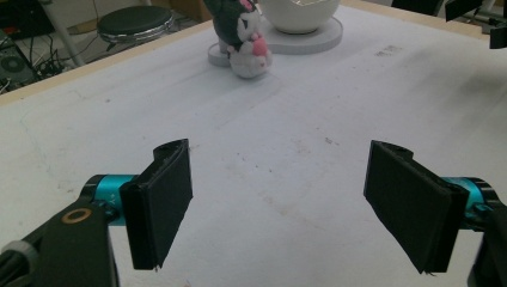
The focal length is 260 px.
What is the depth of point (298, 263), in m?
0.19
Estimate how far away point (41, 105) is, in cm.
33.5
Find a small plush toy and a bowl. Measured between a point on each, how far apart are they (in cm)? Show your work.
Small plush toy: at (237, 16), depth ≈ 31.2 cm
Bowl: at (297, 16), depth ≈ 38.9 cm
Gap in the image plane ≈ 9.3 cm
Depth gap = 38.9 − 31.2 = 7.7 cm
Straight-line distance = √(gap in the image plane² + depth gap²) = √(9.3² + 7.7²) = 12.1 cm
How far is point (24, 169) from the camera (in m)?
0.26
